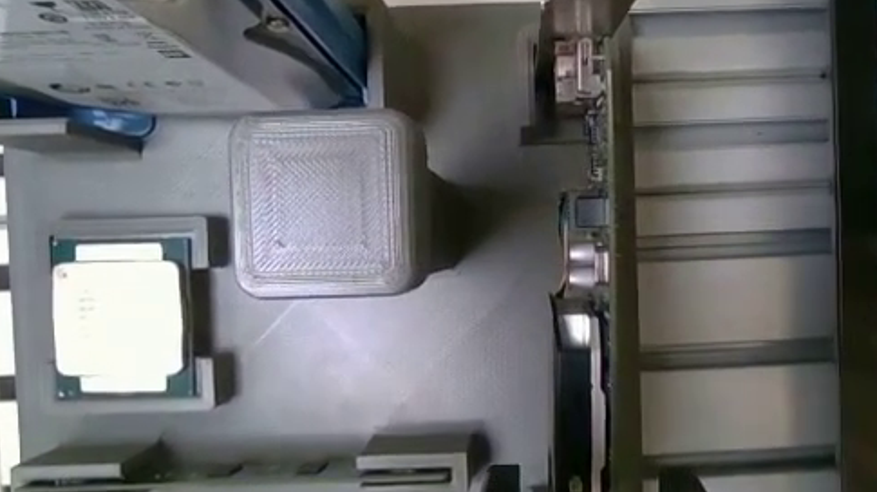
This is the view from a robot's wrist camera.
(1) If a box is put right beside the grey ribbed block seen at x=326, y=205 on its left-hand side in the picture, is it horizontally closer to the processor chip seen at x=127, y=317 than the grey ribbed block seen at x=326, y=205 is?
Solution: yes
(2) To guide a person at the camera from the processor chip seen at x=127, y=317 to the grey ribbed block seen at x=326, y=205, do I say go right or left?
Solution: right
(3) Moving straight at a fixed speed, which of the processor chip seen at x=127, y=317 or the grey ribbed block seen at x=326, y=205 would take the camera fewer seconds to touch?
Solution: the grey ribbed block
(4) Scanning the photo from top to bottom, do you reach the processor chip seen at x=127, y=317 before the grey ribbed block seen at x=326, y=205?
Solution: no
